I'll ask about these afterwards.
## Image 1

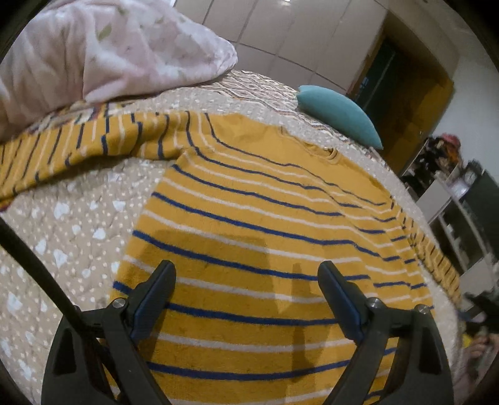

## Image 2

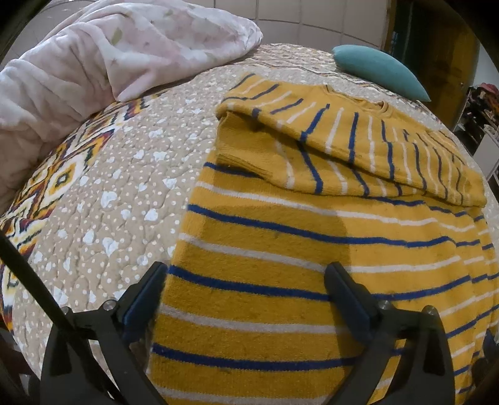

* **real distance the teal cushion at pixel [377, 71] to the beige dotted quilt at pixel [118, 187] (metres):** 0.806
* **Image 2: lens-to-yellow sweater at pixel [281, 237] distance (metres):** 0.113
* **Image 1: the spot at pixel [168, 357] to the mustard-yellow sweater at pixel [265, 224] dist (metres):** 0.134
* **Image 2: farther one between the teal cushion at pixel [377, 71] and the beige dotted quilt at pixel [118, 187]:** teal cushion
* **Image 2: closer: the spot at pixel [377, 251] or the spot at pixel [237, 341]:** spot at pixel [237, 341]
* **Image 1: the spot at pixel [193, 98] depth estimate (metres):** 0.372
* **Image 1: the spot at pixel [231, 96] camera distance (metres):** 0.502
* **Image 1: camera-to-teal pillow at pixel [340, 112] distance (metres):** 0.624
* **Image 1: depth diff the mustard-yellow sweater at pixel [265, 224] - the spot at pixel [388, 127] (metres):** -2.097
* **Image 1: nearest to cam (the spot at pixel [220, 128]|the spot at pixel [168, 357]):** spot at pixel [168, 357]
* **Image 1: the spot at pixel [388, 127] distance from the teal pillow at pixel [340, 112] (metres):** 2.709
